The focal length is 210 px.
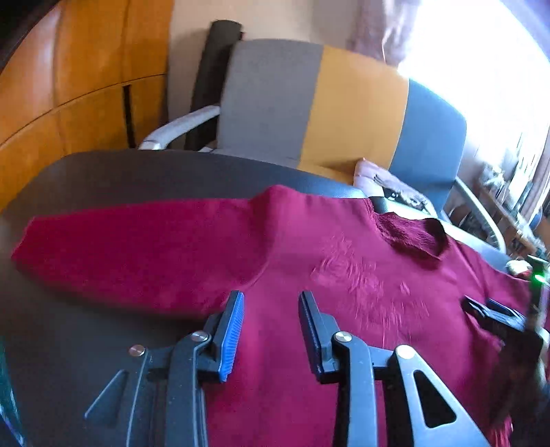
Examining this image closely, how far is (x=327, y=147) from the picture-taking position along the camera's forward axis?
771mm

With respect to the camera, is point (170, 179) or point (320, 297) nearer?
point (320, 297)

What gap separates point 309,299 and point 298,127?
0.807 meters

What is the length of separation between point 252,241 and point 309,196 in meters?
0.108

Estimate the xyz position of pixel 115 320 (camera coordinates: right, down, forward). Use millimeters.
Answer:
(-143, 74, 147)

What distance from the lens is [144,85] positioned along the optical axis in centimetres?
74.7

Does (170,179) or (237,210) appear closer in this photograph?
(237,210)

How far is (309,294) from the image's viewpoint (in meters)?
0.110

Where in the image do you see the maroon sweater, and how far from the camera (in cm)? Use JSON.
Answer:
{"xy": [309, 261], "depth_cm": 19.8}

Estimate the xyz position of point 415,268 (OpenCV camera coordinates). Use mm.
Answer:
(176, 34, 211)

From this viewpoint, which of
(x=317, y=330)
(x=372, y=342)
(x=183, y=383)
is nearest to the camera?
(x=183, y=383)

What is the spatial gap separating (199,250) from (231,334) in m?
0.125

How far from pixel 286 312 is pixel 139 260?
0.476 feet

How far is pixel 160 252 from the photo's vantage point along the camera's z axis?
0.618 ft

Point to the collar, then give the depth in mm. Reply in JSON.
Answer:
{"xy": [413, 234], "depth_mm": 252}

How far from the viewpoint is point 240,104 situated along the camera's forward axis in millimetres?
737

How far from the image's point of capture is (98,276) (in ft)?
0.512

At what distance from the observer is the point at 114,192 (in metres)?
0.271

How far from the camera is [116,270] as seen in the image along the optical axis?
0.542ft
